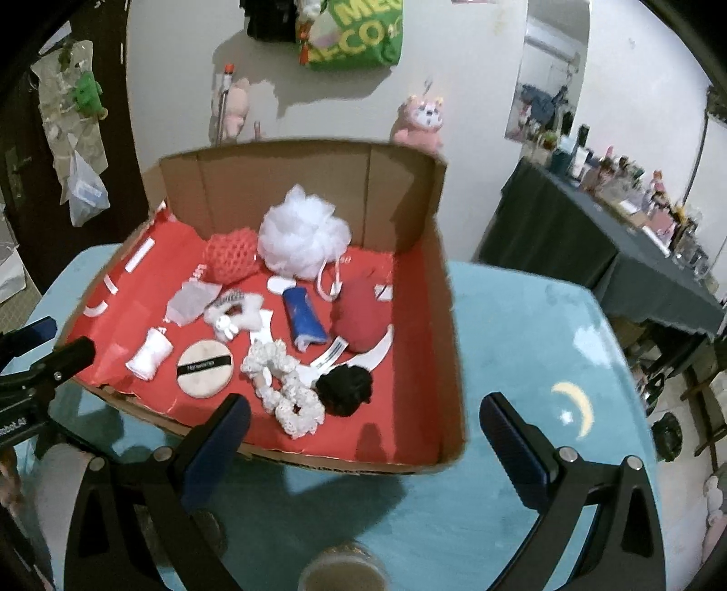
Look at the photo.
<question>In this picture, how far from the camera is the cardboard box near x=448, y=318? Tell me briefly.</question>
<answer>18.8 cm.</answer>
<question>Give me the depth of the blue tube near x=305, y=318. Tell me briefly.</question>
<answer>24.3 cm or so.</answer>
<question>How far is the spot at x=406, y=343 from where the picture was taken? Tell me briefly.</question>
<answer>Its depth is about 24.6 cm.</answer>
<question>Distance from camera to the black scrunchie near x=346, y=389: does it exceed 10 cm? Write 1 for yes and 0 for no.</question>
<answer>1</answer>
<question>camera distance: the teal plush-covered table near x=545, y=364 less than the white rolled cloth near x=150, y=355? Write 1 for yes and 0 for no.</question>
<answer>0</answer>
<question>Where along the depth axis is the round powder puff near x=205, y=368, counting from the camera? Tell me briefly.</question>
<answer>I'd say 20.3 cm.</answer>
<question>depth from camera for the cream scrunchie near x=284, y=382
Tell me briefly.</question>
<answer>The depth is 20.2 cm.</answer>
